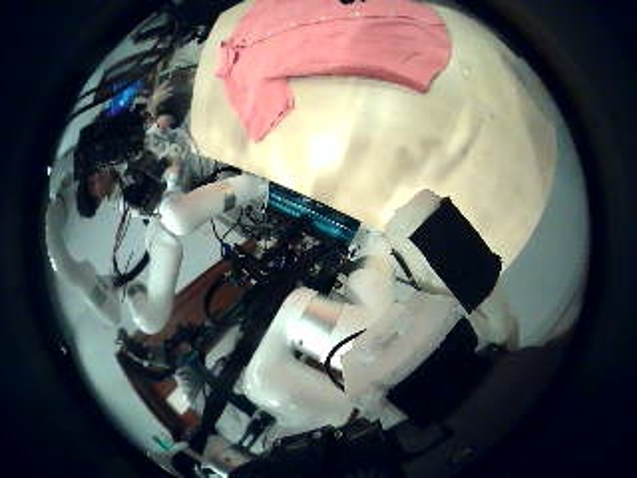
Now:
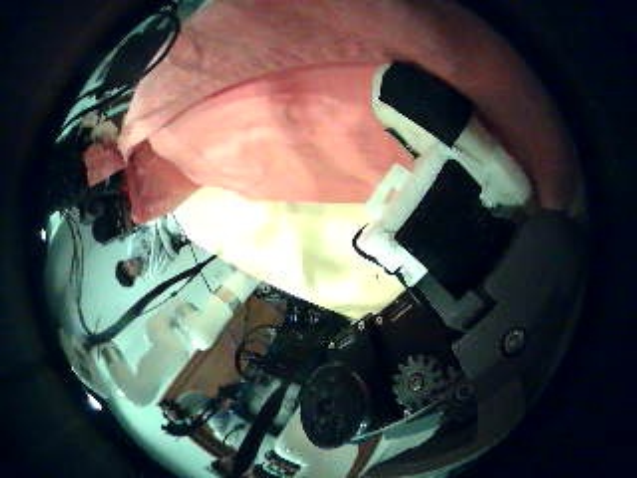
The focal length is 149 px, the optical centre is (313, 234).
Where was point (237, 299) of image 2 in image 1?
[234, 197]
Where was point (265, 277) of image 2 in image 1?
[271, 172]
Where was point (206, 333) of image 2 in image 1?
[189, 212]
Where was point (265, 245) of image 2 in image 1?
[286, 125]
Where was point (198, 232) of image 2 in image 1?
[212, 138]
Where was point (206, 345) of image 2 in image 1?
[183, 227]
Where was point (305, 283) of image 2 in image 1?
[315, 166]
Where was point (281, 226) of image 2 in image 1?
[309, 100]
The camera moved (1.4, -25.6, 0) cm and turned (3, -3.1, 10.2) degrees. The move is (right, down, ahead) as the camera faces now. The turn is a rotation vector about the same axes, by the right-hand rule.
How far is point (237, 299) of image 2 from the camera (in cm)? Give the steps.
In image 1: (234, 197)
Lens distortion: too large to triangulate
Estimated depth ≈ 41.5 cm
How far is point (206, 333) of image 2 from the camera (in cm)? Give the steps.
In image 1: (189, 212)
Lens distortion: too large to triangulate
Estimated depth ≈ 30.4 cm
